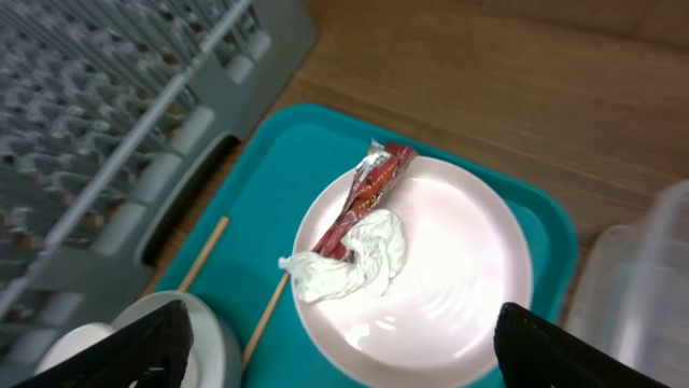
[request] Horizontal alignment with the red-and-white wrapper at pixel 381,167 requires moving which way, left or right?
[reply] It's right for the red-and-white wrapper.
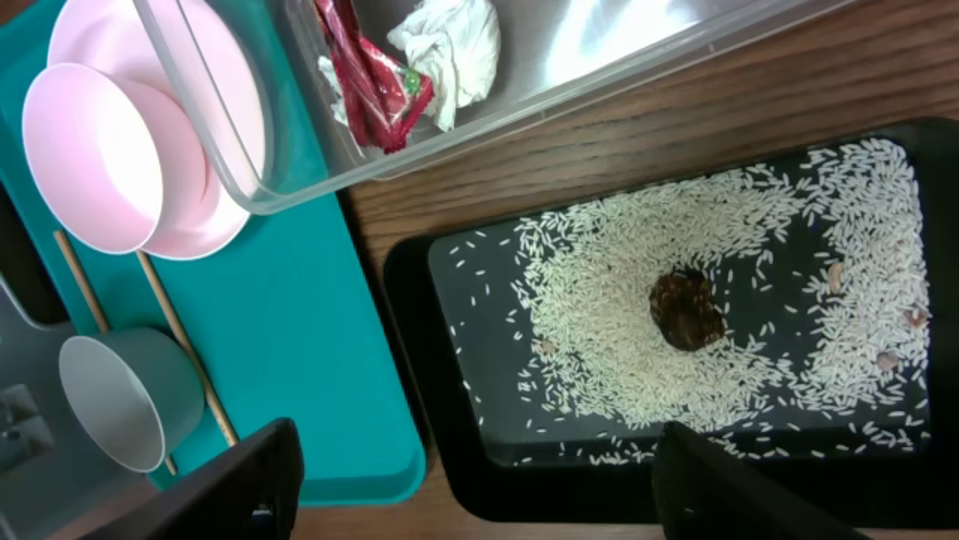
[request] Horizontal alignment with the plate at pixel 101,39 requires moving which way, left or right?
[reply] It's left for the plate at pixel 101,39.
